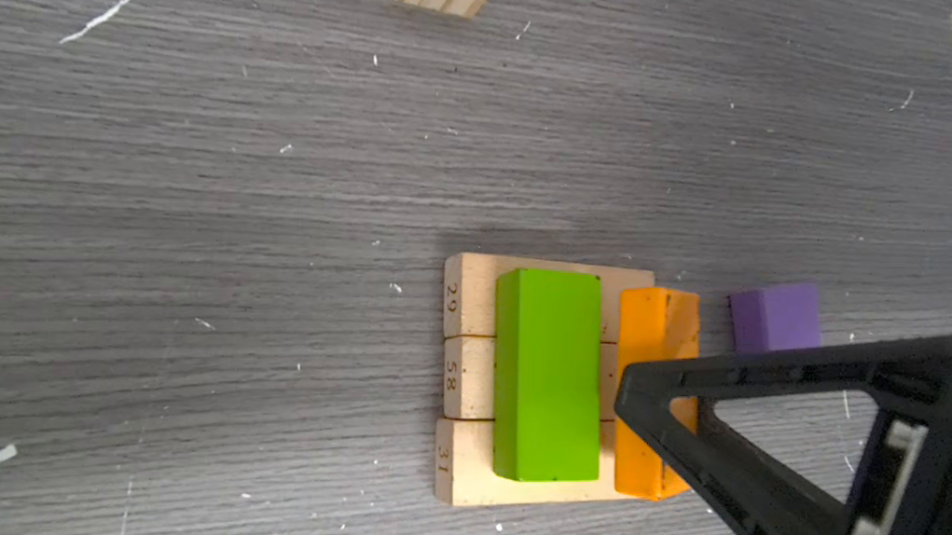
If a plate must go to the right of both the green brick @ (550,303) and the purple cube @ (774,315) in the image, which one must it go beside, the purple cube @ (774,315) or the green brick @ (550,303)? The purple cube.
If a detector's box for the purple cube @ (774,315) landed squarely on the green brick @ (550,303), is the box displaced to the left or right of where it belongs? Left.
